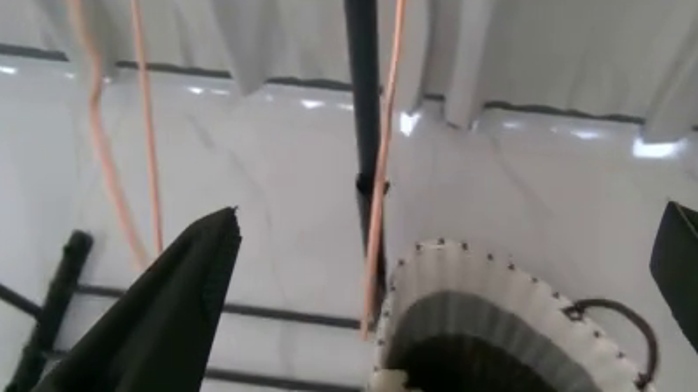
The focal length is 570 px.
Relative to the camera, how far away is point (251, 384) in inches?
46.06

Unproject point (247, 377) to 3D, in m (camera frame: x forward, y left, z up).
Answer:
(1.173, 0.208, -0.376)

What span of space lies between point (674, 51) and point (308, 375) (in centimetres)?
104.9

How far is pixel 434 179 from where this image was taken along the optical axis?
4.556ft

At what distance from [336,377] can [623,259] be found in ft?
2.335

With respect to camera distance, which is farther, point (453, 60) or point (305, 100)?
point (305, 100)

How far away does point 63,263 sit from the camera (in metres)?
1.289

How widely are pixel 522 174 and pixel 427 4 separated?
474mm

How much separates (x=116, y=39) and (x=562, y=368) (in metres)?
1.309

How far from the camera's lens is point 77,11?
4.518 ft

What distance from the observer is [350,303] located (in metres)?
1.244

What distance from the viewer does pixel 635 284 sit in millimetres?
1230

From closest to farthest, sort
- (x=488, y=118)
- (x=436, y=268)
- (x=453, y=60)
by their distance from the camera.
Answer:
(x=436, y=268), (x=453, y=60), (x=488, y=118)

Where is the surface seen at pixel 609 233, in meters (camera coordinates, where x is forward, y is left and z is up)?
(1.295, -0.622, -0.089)

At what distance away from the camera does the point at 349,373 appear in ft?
3.837

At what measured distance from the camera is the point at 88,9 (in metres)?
1.423

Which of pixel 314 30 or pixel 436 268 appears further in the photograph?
pixel 314 30

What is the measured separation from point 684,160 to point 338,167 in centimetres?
88.2

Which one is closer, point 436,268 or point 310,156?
point 436,268

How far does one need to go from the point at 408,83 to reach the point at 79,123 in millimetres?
837

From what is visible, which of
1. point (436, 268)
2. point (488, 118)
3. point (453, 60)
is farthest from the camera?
point (488, 118)

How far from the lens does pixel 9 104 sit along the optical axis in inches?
61.05

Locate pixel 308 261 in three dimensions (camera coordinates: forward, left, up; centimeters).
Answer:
(130.1, 8.9, -15.2)
